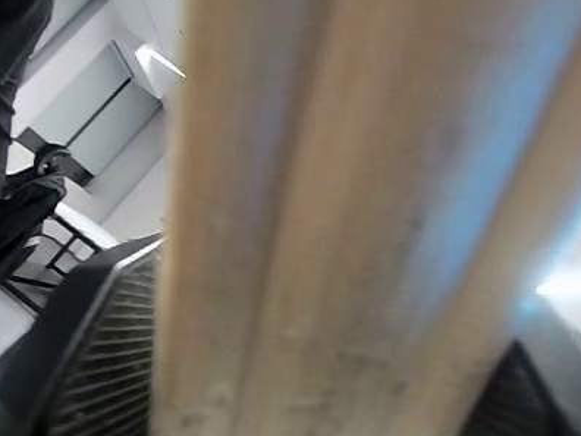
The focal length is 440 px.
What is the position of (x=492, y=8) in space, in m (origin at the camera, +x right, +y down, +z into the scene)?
(0.019, -0.019, 0.041)

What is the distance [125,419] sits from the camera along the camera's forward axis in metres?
0.060

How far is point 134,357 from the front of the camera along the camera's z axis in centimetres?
6.2

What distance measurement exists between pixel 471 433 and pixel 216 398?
3.7 centimetres

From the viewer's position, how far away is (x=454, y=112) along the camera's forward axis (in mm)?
45

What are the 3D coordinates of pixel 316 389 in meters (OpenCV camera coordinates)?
(0.003, 0.023, 0.060)

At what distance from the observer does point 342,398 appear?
6.1 centimetres

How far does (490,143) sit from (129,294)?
1.96 inches

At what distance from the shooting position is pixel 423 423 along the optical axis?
0.212ft

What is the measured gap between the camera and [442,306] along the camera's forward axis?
0.178ft

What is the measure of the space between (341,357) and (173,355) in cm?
2.2

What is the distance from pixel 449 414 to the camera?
63mm

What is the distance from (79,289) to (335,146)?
0.132ft

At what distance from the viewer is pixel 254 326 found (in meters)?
0.056

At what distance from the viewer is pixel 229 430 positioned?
0.064 m

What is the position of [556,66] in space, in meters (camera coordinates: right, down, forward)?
(0.026, -0.015, 0.044)
